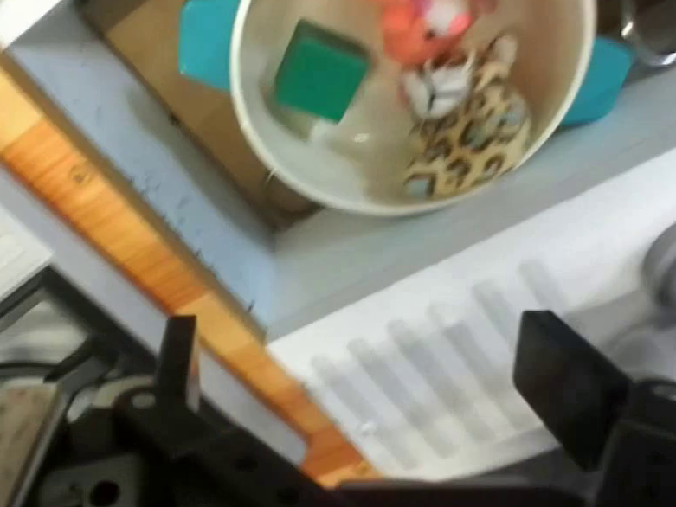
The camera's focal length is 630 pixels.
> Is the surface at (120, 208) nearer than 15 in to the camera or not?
Yes
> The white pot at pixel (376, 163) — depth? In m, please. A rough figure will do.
Its depth is about 0.27 m.
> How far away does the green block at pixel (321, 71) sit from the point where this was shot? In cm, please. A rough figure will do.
It's 26 cm away.
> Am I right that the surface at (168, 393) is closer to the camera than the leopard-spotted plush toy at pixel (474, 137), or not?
Yes
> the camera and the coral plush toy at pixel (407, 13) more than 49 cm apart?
No
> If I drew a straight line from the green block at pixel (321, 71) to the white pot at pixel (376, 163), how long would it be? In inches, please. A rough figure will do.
2 in
